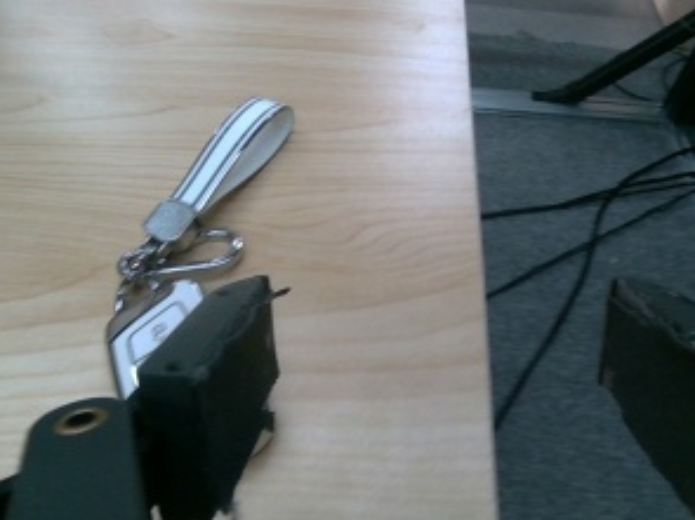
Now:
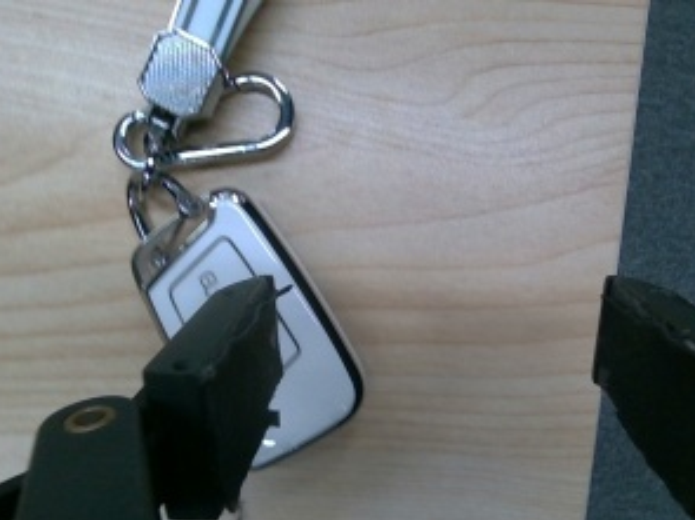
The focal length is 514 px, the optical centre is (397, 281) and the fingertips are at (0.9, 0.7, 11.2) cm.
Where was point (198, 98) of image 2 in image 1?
[179, 231]
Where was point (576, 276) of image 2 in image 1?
[451, 345]
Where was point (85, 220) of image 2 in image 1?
[84, 316]
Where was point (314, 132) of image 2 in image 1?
[255, 261]
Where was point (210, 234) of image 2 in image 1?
[168, 299]
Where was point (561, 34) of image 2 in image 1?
[422, 205]
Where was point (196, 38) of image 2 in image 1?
[184, 203]
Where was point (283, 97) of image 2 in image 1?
[238, 238]
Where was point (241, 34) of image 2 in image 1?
[213, 204]
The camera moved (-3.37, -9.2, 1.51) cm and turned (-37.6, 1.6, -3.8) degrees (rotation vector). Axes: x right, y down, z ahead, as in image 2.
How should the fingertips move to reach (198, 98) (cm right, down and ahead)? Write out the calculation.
Same point in image 1: (179, 231)
Lens distortion: small
With the camera's turn undone = (179, 231) rotated by (37.6, -1.6, 3.8) degrees = (93, -231)
Shift in y = -231 - 98 = -329 px
Pixels from centre = -231 - 281 = -512 px
Depth = (focal length * move down - pixels from centre * move ahead) / shift = (514 * (-9.2) - (-512) * 1.51) / (-329) = (-4728.8 - (-773.12)) / (-329) = -3955.68 / (-329) = 12.0 cm
Right of the camera = (x - centre x) * depth / focal length = (198 - 397) * 12.0 / 514 = -4.6 cm
Down from the camera = (y - centre y) * depth / focal length = (98 - 281) * 12.0 / 514 = -4.3 cm
From the fingertips = (right, down, depth) - fingertips = (-4.6, -4.3, 12.0) - (0.9, 0.7, 11.2) = (-5.5, -5.0, 0.8) cm
Between the fingers? no
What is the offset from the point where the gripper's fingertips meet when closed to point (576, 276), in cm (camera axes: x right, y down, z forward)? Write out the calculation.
Same point in image 1: (451, 345)
Lens distortion: small
With the camera's turn undone = (451, 345) rotated by (37.6, -1.6, 3.8) degrees = (451, -17)
Shift in y = -17 - 276 = -293 px
Pixels from centre = -17 - 281 = -298 px
Depth = (focal length * move down - pixels from centre * move ahead) / shift = (514 * (-9.2) - (-298) * 1.51) / (-293) = (-4728.8 - (-449.98)) / (-293) = -4278.82 / (-293) = 14.6 cm
Right of the camera = (x - centre x) * depth / focal length = (576 - 397) * 14.6 / 514 = 5.1 cm
Down from the camera = (y - centre y) * depth / focal length = (276 - 281) * 14.6 / 514 = -0.1 cm
From the fingertips = (right, down, depth) - fingertips = (5.1, -0.1, 14.6) - (0.9, 0.7, 11.2) = (4.2, -0.8, 3.4) cm
Between the fingers? no
